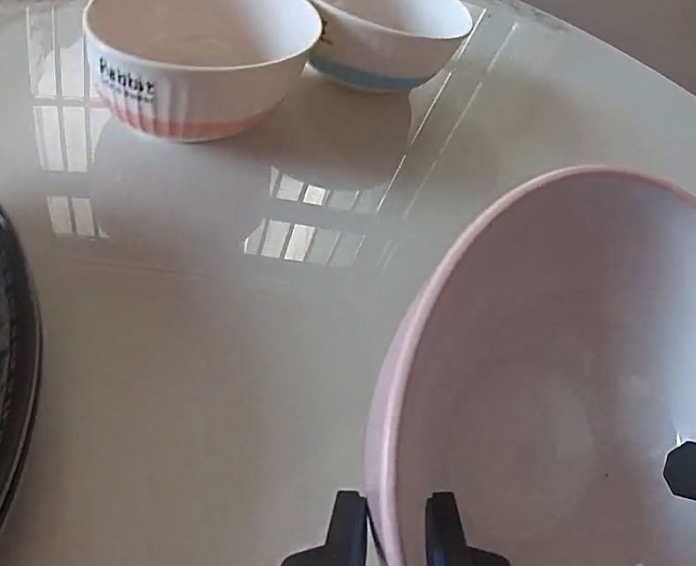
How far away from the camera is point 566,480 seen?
0.514 ft

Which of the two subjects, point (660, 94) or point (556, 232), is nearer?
point (556, 232)

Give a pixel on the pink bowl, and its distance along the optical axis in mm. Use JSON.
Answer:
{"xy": [587, 405], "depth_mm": 163}

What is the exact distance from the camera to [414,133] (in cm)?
30.9

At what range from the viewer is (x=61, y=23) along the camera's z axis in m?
0.291

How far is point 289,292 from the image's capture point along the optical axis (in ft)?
0.718

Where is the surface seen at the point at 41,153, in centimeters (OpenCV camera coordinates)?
(-14.6, -6.6, 22.5)

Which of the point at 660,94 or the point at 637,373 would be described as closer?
the point at 637,373

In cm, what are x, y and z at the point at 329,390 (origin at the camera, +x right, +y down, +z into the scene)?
(-0.7, 4.0, 19.8)

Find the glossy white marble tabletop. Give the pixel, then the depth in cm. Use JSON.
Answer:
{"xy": [226, 298], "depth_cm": 20.9}

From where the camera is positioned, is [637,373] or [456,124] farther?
[456,124]

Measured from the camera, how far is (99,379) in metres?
0.174

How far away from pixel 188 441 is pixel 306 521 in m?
0.048

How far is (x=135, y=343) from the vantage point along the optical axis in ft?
0.612

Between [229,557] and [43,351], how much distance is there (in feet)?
0.322

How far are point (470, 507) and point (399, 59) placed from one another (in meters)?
0.225

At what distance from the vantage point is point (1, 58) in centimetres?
25.8

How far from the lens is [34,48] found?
27.0 centimetres

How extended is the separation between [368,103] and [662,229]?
8.15 inches
